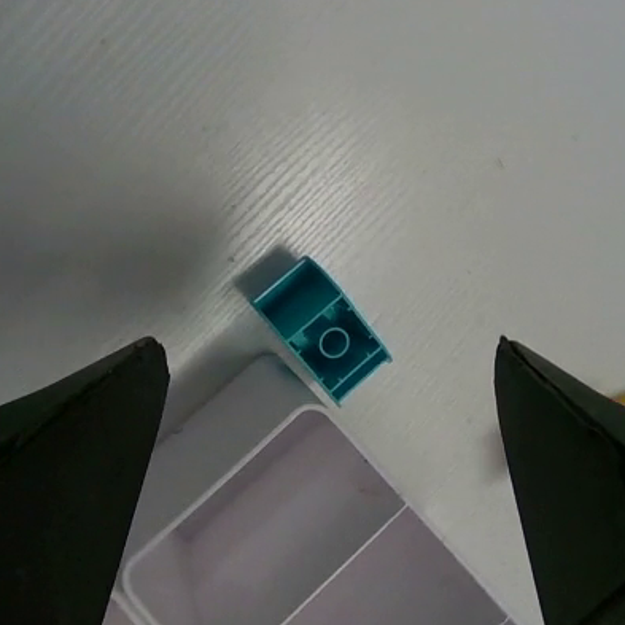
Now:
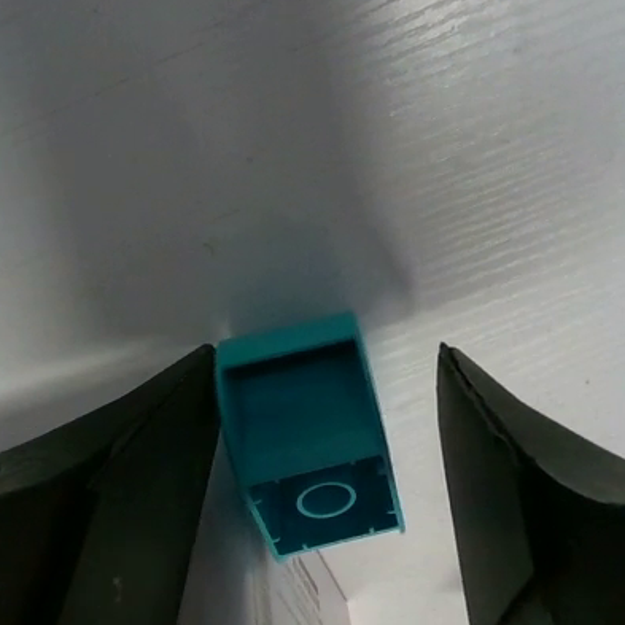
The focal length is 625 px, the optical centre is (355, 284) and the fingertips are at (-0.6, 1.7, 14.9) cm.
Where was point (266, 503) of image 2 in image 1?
[304, 351]
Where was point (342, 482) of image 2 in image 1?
[339, 328]
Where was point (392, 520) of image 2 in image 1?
[381, 355]
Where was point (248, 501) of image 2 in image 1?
[293, 350]
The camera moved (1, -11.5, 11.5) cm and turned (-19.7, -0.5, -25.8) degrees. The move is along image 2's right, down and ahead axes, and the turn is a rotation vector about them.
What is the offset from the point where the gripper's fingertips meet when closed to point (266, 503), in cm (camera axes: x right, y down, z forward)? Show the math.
Match in image 1: (304, 351)
Lens distortion: small
Corrected for the turn = (304, 351) rotated by (19.7, 0.5, 25.8) degrees = (332, 112)
Parallax in y = 112 - 503 = -391 px
Pixels from centre = 112 - 284 = -172 px
Depth = (focal length * move down - pixels from centre * move ahead) / parallax = (625 * (-11.5) - (-172) * 11.5) / (-391) = (-7187.5 - (-1978)) / (-391) = -5209.5 / (-391) = 13.3 cm
Right of the camera = (x - centre x) * depth / focal length = (266 - 355) * 13.3 / 625 = -1.9 cm
Down from the camera = (y - centre y) * depth / focal length = (503 - 284) * 13.3 / 625 = 4.7 cm
From the fingertips = (right, down, depth) - fingertips = (-1.9, 4.7, 13.3) - (-0.6, 1.7, 14.9) = (-1.3, 3.0, -1.6) cm
Would closing now pinch that exact spot? maybe
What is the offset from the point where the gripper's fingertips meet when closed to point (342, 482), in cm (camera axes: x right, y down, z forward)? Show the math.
Match in image 1: (339, 328)
Lens distortion: small
Corrected for the turn = (339, 328) rotated by (19.7, 0.5, 25.8) degrees = (375, 105)
Parallax in y = 105 - 482 = -377 px
Pixels from centre = 105 - 284 = -179 px
Depth = (focal length * move down - pixels from centre * move ahead) / parallax = (625 * (-11.5) - (-179) * 11.5) / (-377) = (-7187.5 - (-2058.5)) / (-377) = -5129 / (-377) = 13.6 cm
Right of the camera = (x - centre x) * depth / focal length = (342 - 355) * 13.6 / 625 = -0.3 cm
Down from the camera = (y - centre y) * depth / focal length = (482 - 284) * 13.6 / 625 = 4.3 cm
From the fingertips = (right, down, depth) - fingertips = (-0.3, 4.3, 13.6) - (-0.6, 1.7, 14.9) = (0.3, 2.6, -1.3) cm
Would closing now pinch that exact spot? maybe
